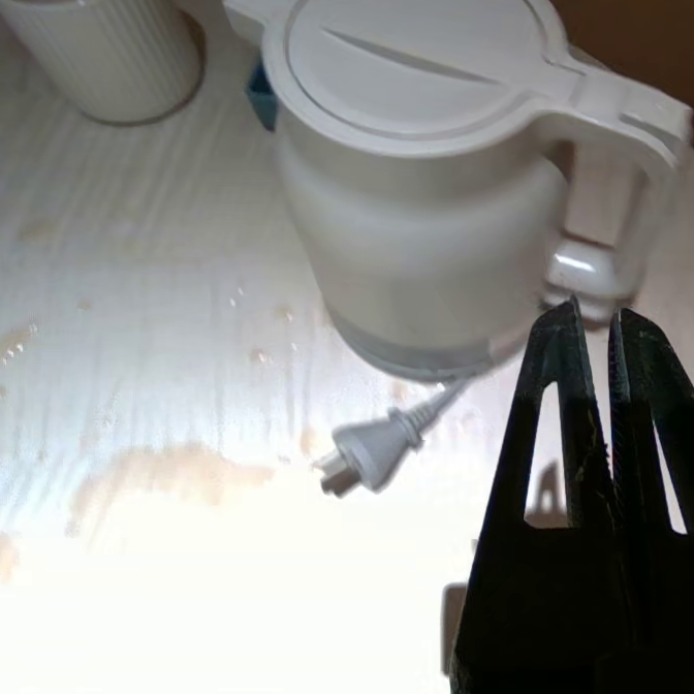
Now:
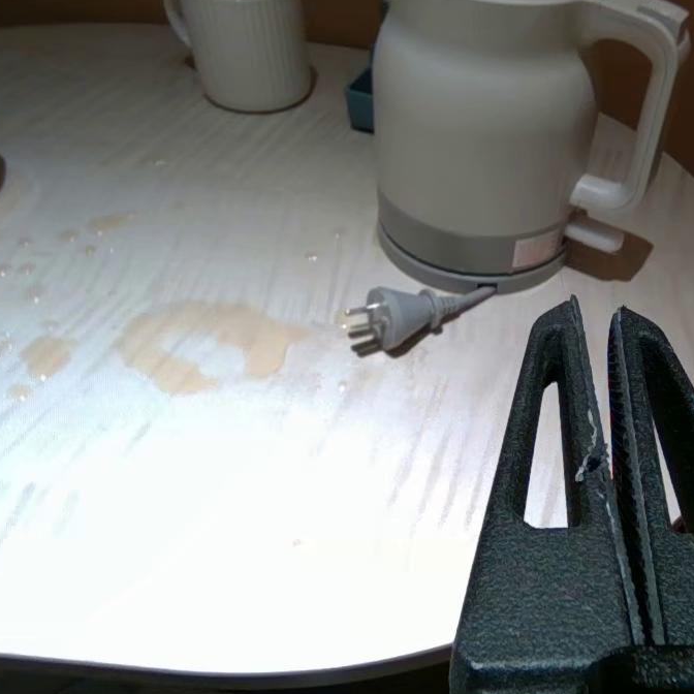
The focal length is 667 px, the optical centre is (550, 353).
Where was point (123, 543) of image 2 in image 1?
out of view
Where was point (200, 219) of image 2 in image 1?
[116, 318]
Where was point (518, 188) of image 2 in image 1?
[489, 306]
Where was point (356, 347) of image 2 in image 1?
[334, 483]
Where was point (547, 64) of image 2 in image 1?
[508, 187]
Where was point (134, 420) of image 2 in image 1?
[116, 631]
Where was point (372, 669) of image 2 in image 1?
out of view
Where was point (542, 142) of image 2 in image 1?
[512, 264]
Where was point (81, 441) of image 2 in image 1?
[66, 669]
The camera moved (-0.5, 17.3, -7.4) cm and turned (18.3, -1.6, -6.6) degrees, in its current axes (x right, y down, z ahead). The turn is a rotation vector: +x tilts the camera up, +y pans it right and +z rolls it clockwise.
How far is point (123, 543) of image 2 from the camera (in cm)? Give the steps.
In image 1: out of view, so can't triangulate
Estimated depth ≈ 30.5 cm
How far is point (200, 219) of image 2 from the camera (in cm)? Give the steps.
In image 1: (116, 318)
Lens distortion: small
With the camera's turn undone = (116, 318) rotated by (-18.3, 1.6, 6.6) degrees = (127, 484)
Shift in y = 484 - 219 = 265 px
Pixels from centre = 484 - 353 = 131 px
Depth = (focal length * move down - pixels from centre * move ahead) / shift = (667 * 17.3 - 131 * (-7.4)) / 265 = (11539.1 - (-969.4)) / 265 = 12508.5 / 265 = 47.2 cm
